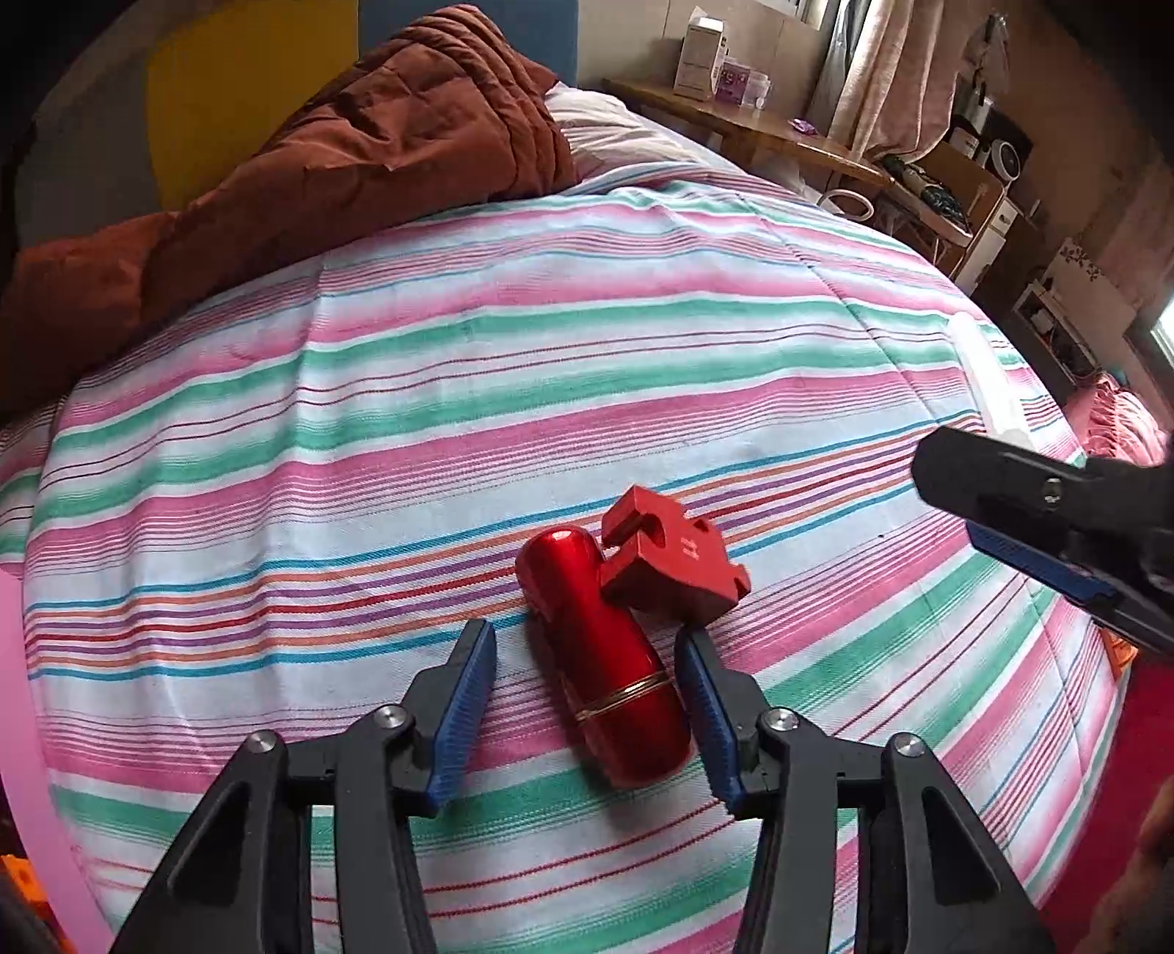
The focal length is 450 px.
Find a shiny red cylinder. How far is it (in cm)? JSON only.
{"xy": [602, 654], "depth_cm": 10.3}
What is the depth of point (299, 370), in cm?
16.1
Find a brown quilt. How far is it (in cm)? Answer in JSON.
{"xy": [353, 162], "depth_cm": 18.3}
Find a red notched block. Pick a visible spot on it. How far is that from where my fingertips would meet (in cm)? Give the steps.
Where the fingertips would meet: pixel (582, 631), depth: about 13.1 cm
Red notched block: pixel (672, 558), depth: about 10.8 cm
Ahead = object depth - fingertip depth = 10.8 - 13.1 = -2.3 cm
Right of the fingertips: about 2.2 cm
Down from the fingertips: about -2.4 cm
Distance = sqrt(ahead^2 + right^2 + down^2) = sqrt((-2.3)^2 + 2.2^2 + (-2.4)^2) = 4.0 cm
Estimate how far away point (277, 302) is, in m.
0.184
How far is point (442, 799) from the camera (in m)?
0.065
